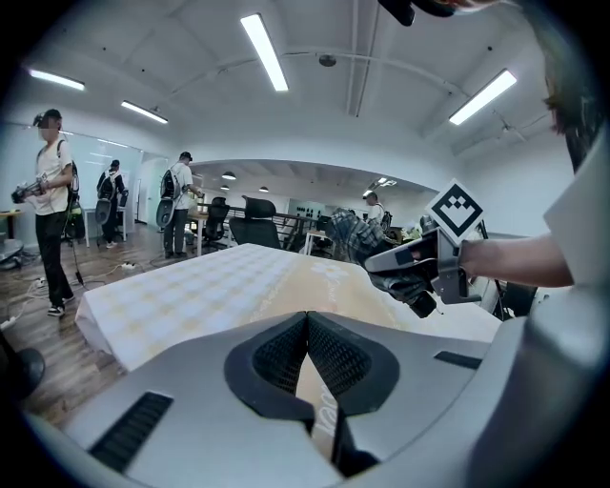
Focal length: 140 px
Estimate the camera's range to the spot at pixel (x=263, y=309).
1: 0.32 m
2: 0.10 m
3: 0.18 m
4: 0.05 m
1
Estimate how far the spot at pixel (x=213, y=235) lies from the spot at pixel (x=362, y=147) in the physical scene.
1: 4.04 m
2: 2.53 m
3: 10.29 m
4: 6.45 m
1
Estimate how far from the lens the spot at pixel (x=262, y=162) is.
1: 3.39 m
2: 2.36 m
1
Which of the spot at pixel (x=362, y=147) and the spot at pixel (x=248, y=213) is at the front, depth-wise?
1: the spot at pixel (x=248, y=213)
2: the spot at pixel (x=362, y=147)
1
How far is the spot at pixel (x=213, y=235) from me, looking through this camera?
1: 2.93 m
2: 4.39 m
3: 1.31 m
4: 1.96 m
1
is the camera less than 1.6 m away from the spot at pixel (x=228, y=139)
1: Yes
2: No
2
Distance between the spot at pixel (x=263, y=309) and the spot at pixel (x=262, y=162) please
1: 0.60 m
2: 1.13 m
3: 4.01 m
4: 2.13 m
3
